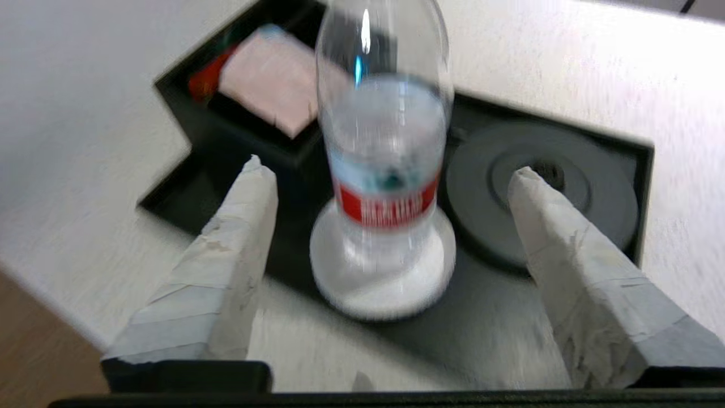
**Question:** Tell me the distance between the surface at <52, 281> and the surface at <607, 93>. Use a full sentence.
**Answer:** distance from the surface at <52, 281> to the surface at <607, 93> is roughly 503 mm

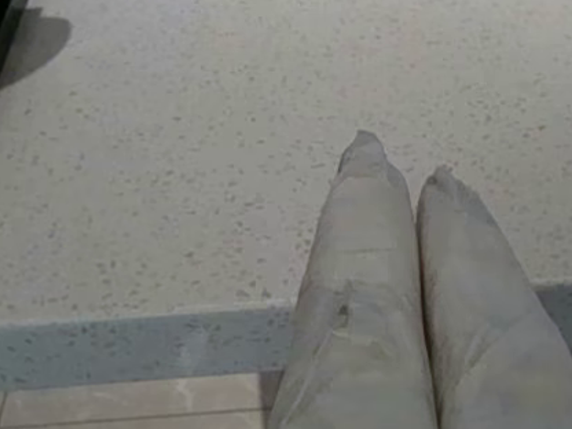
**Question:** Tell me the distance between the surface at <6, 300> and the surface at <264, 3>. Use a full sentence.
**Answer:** distance from the surface at <6, 300> to the surface at <264, 3> is roughly 236 mm

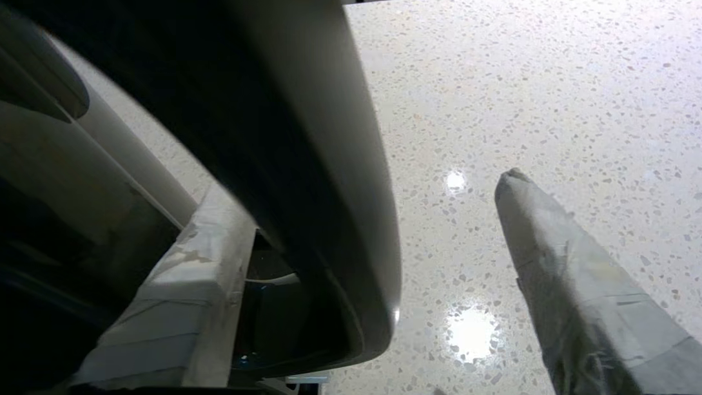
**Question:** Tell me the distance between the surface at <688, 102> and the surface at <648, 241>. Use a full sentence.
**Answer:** distance from the surface at <688, 102> to the surface at <648, 241> is roughly 113 mm

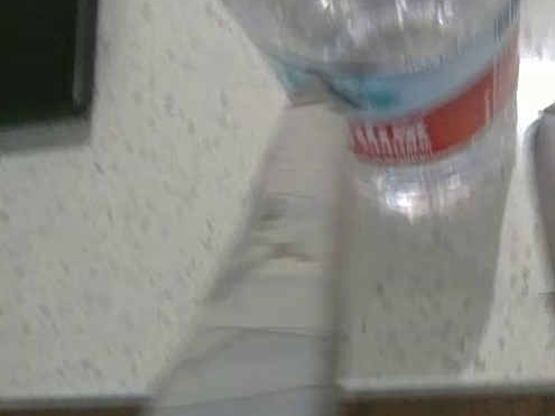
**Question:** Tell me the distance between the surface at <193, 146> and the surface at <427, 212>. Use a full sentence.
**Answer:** distance from the surface at <193, 146> to the surface at <427, 212> is roughly 88 mm

